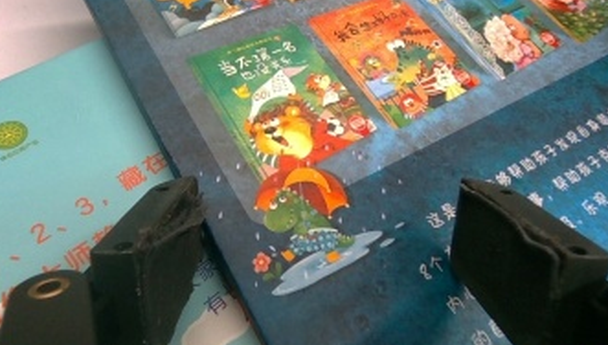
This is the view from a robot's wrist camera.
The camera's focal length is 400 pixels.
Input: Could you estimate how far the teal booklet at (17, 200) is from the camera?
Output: The camera is 0.130 metres from the teal booklet at (17, 200).
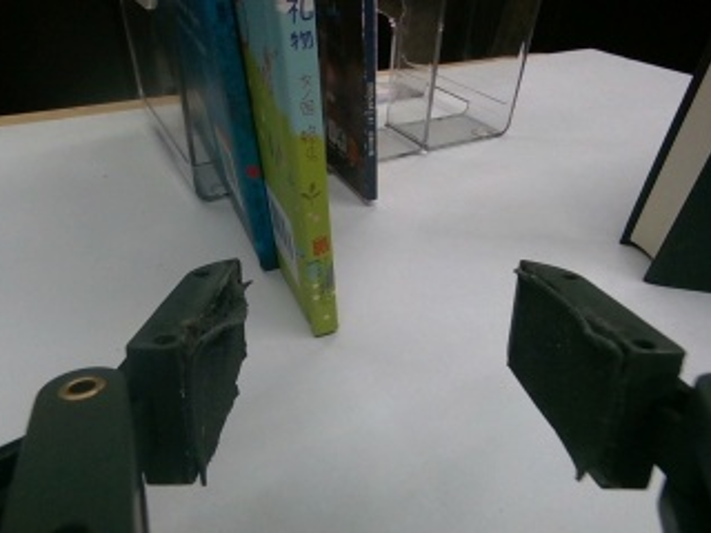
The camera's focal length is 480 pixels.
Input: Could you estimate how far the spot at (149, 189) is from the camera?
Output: The camera is 0.347 metres from the spot at (149, 189).
